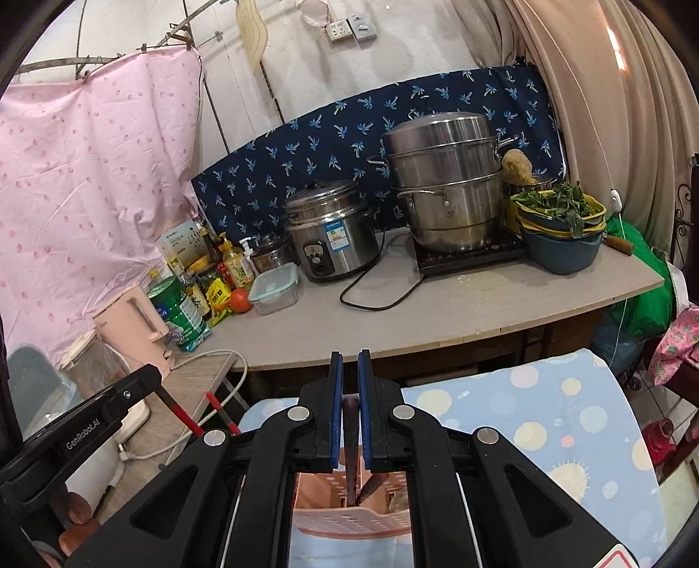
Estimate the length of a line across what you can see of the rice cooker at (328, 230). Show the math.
Physical size ~ 23.7 cm
Edges: (294, 244), (372, 213)
Size in pixels = sqrt((372 - 294)**2 + (244 - 213)**2) = 84 px
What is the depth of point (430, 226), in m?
0.596
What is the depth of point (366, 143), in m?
0.813
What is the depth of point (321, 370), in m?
0.557
